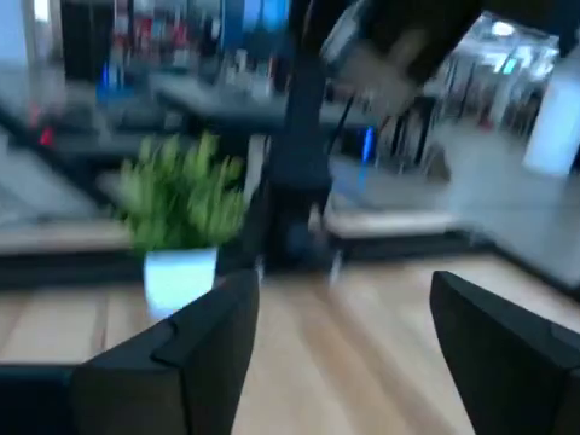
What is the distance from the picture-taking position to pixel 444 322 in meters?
0.095

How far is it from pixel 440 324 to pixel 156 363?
6.9cm

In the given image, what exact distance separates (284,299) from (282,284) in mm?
31

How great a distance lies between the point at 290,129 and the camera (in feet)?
1.483

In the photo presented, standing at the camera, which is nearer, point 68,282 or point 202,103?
point 68,282

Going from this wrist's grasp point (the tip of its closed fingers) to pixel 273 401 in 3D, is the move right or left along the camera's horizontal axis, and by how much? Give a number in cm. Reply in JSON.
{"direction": "left", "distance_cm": 2.8}

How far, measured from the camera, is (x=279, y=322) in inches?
16.14

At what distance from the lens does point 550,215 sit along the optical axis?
3.764 meters

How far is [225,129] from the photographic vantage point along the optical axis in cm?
88.9

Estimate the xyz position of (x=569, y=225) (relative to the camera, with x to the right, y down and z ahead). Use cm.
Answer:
(261.5, 7.2, 355.0)

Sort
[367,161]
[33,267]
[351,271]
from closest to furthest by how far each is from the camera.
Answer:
[33,267]
[351,271]
[367,161]

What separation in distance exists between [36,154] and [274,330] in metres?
0.284

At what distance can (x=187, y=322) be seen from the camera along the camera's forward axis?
7.4 cm

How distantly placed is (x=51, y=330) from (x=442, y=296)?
37.3 centimetres

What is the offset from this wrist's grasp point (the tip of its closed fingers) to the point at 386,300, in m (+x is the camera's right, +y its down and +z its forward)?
(0.101, 0.081, 0.367)

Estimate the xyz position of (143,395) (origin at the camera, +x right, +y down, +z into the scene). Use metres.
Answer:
(-0.018, 0.022, 0.049)

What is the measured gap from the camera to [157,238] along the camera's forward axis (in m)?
0.366

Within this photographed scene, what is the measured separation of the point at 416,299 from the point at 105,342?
0.347 metres

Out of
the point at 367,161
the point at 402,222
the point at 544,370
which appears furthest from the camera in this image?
the point at 367,161

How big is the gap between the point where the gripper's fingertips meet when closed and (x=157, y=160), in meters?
0.304

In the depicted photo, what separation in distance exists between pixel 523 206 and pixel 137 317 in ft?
14.495

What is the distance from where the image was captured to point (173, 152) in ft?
1.230

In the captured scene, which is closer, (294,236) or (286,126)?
(286,126)

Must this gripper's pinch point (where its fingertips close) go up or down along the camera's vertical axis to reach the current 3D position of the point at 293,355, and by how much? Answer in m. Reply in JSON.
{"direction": "down", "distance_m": 0.108}

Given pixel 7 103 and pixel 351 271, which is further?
pixel 351 271

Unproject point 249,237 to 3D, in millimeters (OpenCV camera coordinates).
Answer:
(-52, 26, 517)

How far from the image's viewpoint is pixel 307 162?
46.3 centimetres
